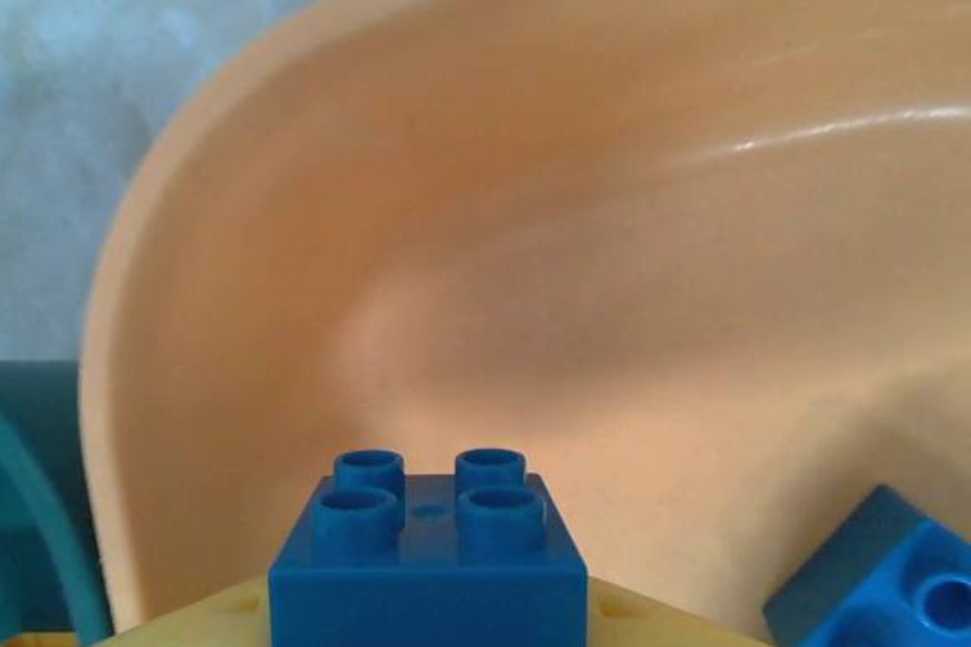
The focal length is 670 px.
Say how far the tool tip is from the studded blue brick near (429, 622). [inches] 1.4 inches
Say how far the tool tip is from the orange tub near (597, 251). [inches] 2.8 inches
